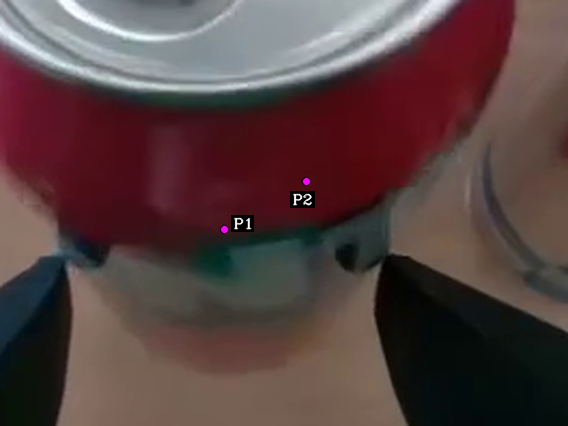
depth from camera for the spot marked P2 approximately 6.3 cm
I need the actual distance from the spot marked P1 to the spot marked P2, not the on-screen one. approximately 0.9 cm
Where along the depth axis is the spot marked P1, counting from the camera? approximately 6.4 cm
